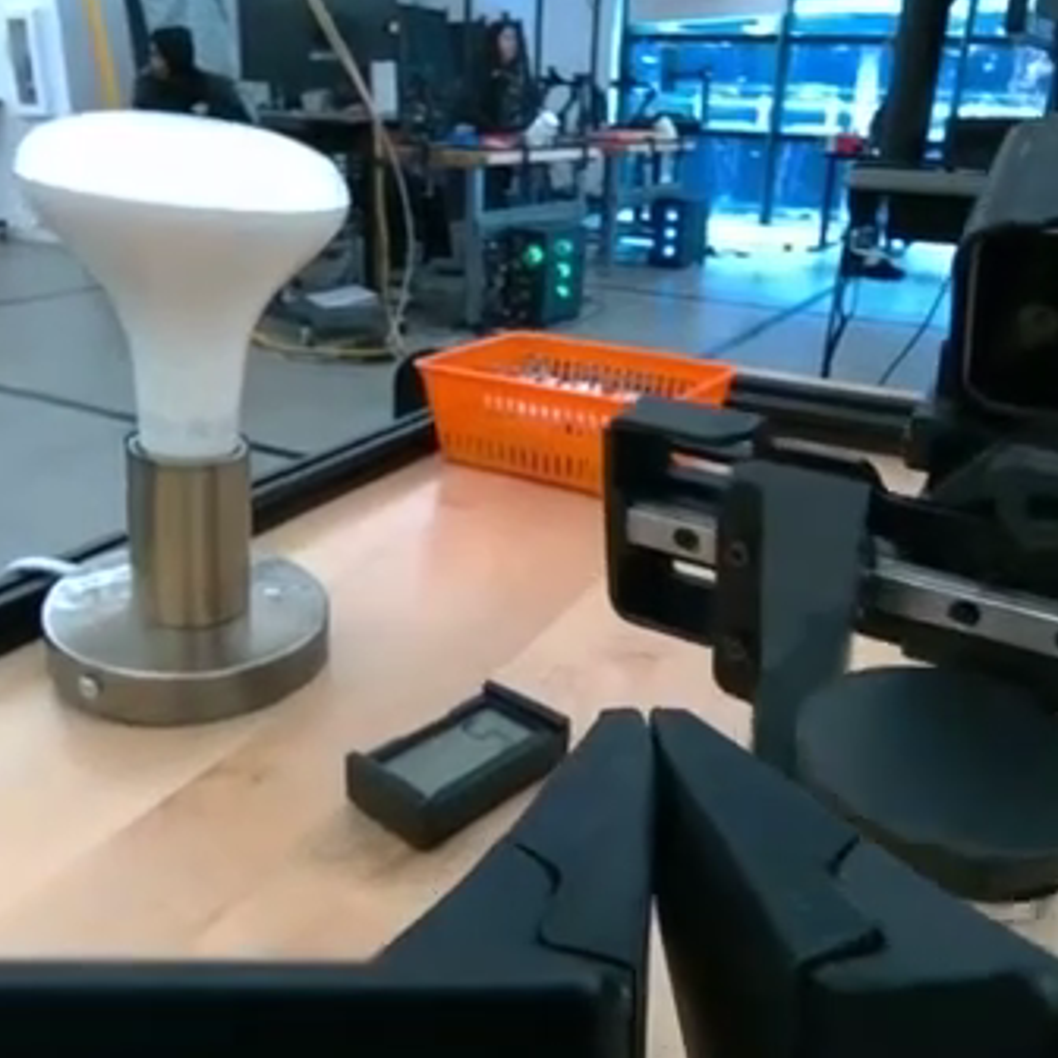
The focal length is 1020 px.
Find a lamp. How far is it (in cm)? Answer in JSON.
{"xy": [190, 206], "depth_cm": 27.1}
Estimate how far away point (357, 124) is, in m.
4.024
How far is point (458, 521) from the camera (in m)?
0.501
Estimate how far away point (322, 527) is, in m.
0.489
